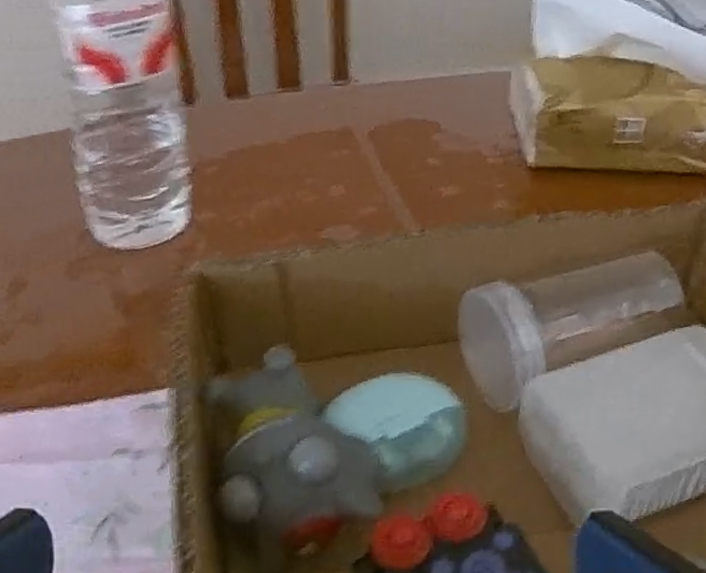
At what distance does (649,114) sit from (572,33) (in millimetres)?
71

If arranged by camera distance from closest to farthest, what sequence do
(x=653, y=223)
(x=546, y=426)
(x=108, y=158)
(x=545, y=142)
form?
(x=546, y=426) < (x=653, y=223) < (x=108, y=158) < (x=545, y=142)

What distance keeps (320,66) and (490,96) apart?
0.66 meters

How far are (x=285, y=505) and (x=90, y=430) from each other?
12.5cm

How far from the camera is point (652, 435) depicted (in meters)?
0.27

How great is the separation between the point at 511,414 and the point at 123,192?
24.0 centimetres

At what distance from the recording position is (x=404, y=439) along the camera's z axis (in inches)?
11.55

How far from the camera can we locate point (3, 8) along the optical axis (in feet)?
3.51

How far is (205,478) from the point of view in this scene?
0.26 m

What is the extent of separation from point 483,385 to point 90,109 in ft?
0.79

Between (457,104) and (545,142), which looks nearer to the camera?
(545,142)

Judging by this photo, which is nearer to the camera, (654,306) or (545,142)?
(654,306)

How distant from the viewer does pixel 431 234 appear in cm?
33.3

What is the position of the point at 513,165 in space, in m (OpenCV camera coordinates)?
(0.106, -0.080, 0.517)

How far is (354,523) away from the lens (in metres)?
0.28

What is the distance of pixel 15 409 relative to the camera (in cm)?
35.4

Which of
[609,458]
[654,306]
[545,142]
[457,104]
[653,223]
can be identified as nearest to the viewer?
[609,458]

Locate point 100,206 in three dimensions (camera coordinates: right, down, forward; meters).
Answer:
(-0.141, -0.046, 0.433)

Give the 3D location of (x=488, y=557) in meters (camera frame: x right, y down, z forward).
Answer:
(0.043, 0.084, 0.239)

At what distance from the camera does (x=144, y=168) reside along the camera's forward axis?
42.1cm

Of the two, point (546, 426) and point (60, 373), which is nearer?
point (546, 426)

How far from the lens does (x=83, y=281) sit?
1.408ft

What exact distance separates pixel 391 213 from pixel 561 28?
164mm
